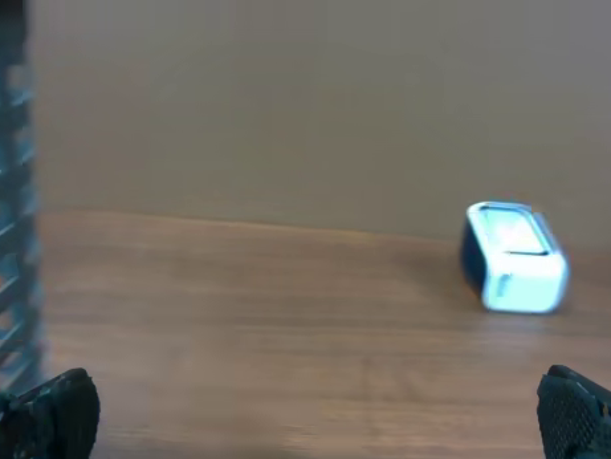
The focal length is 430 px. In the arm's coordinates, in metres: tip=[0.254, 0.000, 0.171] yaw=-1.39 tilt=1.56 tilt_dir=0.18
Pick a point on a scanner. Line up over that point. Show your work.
Scanner: at (514, 256)
Where the gripper would land: below the image
Error right in the image ≈ 0.228 m
Error up in the image ≈ 0.341 m
Image right, in the arm's axes = (cos(yaw), sin(yaw)) = (cos(-1.39), sin(-1.39)) = (0.180, -0.984)
Image up, in the arm's axes = (-sin(yaw), cos(yaw)) = (0.984, 0.180)
Move = error right × image right + error up × image up = 0.228 × (0.180, -0.984) + 0.341 × (0.984, 0.180) = (0.377, -0.163) m
Goal = tip + move = (0.254, 0.000) + (0.377, -0.163) = (0.631, -0.163) m
Distance to move = √(0.377² + (-0.163)²) = 0.411 m
Lined up before moving (within 0.02 m)? 0.411 ≥ 0.02, so no
